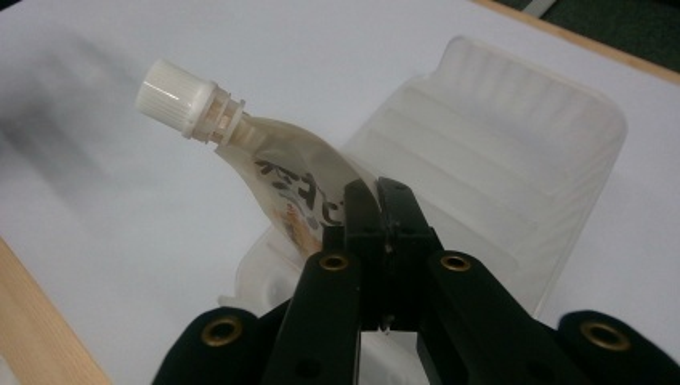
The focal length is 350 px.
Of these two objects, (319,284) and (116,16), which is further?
(116,16)

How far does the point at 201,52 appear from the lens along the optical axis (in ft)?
1.27

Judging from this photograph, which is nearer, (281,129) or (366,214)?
(366,214)

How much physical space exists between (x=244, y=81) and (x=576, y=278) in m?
0.34

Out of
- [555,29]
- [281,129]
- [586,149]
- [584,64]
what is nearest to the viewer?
[281,129]

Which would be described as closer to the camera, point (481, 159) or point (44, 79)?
point (481, 159)

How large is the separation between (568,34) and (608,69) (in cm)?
7.2

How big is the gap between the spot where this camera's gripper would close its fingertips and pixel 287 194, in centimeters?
3.4

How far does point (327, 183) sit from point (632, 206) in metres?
0.29

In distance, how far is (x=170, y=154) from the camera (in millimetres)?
321

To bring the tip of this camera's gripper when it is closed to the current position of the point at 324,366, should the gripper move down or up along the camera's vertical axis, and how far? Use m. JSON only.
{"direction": "down", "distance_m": 0.018}

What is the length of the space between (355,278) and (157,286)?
0.25 m

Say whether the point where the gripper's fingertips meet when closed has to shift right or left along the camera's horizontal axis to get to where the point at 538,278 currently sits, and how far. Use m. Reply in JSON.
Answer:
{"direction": "right", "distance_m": 0.096}

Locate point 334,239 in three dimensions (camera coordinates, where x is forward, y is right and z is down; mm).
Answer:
(90, -1, 12)

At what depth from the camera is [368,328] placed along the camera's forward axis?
0.08 meters

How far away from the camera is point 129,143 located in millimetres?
330

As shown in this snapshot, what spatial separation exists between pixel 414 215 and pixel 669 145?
1.148 ft

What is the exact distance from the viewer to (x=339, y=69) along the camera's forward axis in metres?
0.36

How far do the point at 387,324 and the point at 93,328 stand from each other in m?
0.26

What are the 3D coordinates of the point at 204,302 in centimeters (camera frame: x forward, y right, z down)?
(25.6, -10.0, 8.1)

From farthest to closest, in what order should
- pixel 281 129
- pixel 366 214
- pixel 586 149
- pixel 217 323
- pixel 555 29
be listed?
pixel 555 29
pixel 586 149
pixel 281 129
pixel 366 214
pixel 217 323

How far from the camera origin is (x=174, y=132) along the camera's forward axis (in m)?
0.33

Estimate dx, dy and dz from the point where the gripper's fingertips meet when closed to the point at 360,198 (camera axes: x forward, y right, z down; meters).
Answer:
(-0.011, -0.003, -0.005)

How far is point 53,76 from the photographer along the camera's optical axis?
37.7 centimetres

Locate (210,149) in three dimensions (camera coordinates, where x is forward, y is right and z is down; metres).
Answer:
(0.321, -0.119, -0.039)

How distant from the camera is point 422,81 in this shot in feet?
0.92

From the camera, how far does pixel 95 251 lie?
0.916ft
